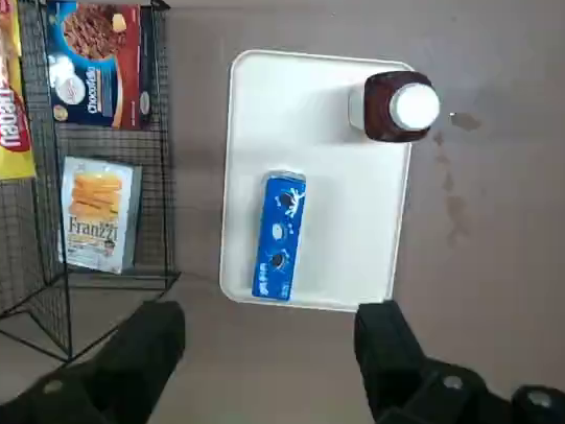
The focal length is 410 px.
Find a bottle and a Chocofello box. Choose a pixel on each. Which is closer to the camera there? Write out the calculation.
Bottle: at (394, 107), depth ≈ 34.0 cm
Chocofello box: at (99, 43), depth ≈ 51.2 cm
Comparison: 34.0 < 51.2
Closer: bottle
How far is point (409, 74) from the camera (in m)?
0.37
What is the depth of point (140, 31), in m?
0.51
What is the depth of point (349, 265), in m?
0.62
